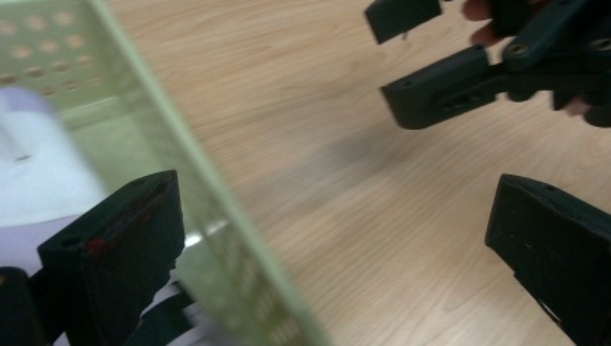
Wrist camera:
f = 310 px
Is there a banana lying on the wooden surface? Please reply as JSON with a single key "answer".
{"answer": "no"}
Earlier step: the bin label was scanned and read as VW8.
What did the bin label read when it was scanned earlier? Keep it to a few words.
It read VW8
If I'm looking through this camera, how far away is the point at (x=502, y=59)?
The depth is 11.0 centimeters.
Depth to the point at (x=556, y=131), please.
I'd estimate 34.5 centimeters.
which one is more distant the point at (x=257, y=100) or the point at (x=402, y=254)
My answer is the point at (x=257, y=100).
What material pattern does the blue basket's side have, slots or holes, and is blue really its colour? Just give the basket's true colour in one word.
Green
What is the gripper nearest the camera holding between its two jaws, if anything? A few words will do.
Nothing, its jaws are open
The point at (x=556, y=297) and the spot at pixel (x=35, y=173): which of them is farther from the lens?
The spot at pixel (x=35, y=173) is further.
